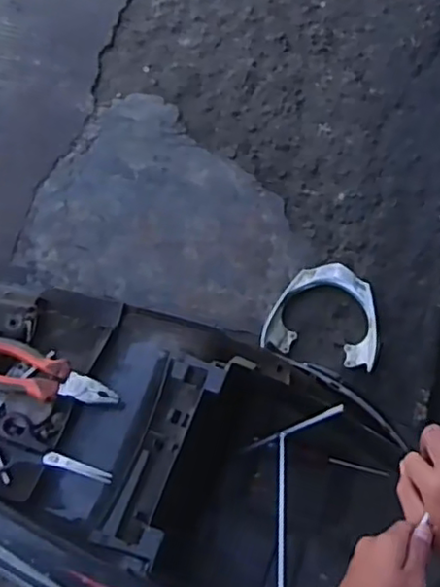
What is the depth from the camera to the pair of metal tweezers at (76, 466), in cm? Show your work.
Edges: (42, 456), (112, 478)
Physical size across the view ≈ 7.9 cm
Apparent size = √((112 − 42)² + (478 − 456)²) = 73 px
Focal length ≈ 630 px
Distance from the camera = focal length × physical size / apparent size = 630 × 7.9 / 73 = 68.2 cm
